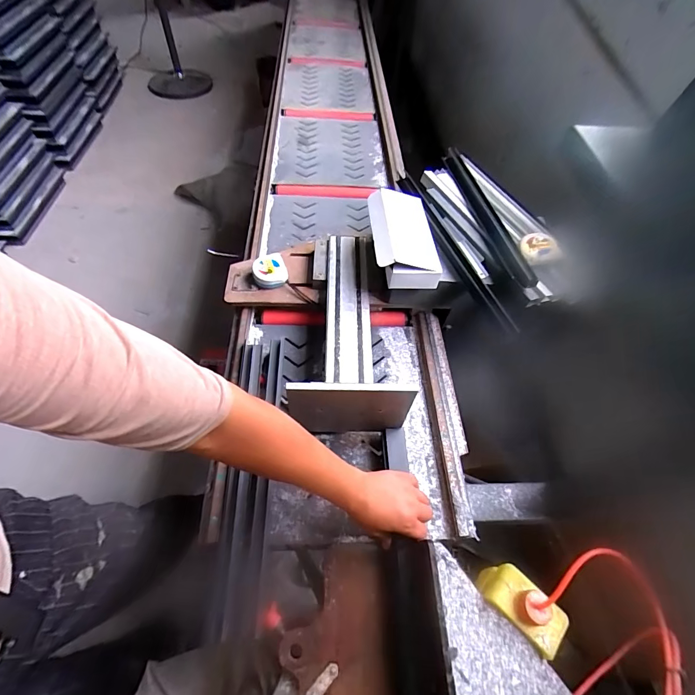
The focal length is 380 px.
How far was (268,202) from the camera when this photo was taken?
39.77 inches

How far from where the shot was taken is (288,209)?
39.38 inches

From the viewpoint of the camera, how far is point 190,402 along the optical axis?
30.7cm

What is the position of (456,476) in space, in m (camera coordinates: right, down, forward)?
(0.174, 0.206, 0.602)

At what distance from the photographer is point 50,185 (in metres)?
2.061

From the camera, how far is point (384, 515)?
18.88 inches

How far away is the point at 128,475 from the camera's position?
1153mm

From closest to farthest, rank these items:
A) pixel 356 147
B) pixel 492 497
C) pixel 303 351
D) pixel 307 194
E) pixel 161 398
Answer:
pixel 161 398, pixel 492 497, pixel 303 351, pixel 307 194, pixel 356 147

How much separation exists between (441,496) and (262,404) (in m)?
0.362

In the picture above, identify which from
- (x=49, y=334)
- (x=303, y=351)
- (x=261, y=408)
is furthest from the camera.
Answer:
(x=303, y=351)

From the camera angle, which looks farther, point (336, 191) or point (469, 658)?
point (336, 191)

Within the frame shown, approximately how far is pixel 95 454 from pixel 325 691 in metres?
1.006

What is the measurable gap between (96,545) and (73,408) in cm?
39.8

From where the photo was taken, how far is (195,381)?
1.046 feet

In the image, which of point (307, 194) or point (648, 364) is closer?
point (648, 364)

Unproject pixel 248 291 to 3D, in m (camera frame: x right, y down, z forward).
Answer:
(-0.197, -0.111, 0.749)

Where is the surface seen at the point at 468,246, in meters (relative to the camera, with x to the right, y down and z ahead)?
(0.245, -0.204, 0.764)

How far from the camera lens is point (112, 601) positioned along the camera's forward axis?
0.534 metres

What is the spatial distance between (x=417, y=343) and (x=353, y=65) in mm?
1428

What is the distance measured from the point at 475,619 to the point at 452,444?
24.1 centimetres

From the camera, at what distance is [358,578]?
521 mm

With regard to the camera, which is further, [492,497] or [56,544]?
[492,497]

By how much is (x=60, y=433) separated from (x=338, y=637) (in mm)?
431
